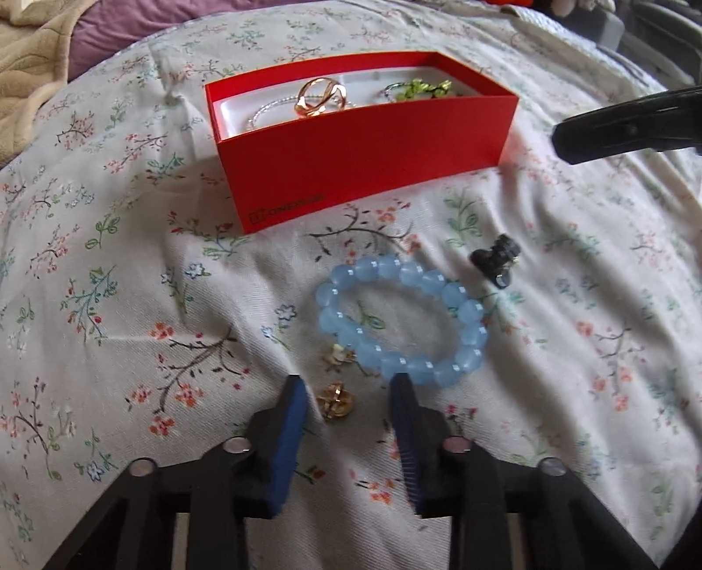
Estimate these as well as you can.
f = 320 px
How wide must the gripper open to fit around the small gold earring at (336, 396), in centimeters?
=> 1.3 cm
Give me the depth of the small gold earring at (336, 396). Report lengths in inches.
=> 4.7 in
